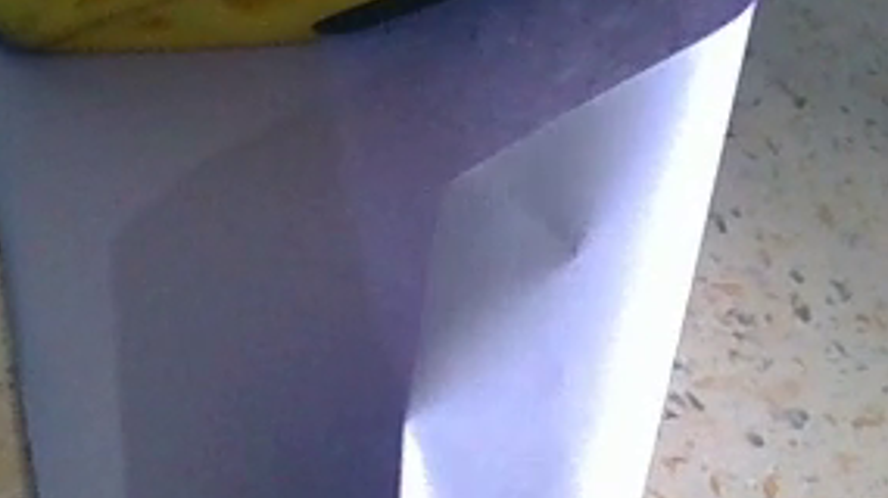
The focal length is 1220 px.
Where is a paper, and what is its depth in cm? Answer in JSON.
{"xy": [347, 294], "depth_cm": 13.2}
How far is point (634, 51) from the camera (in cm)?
14.3
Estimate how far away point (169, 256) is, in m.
0.126
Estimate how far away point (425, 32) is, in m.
0.150
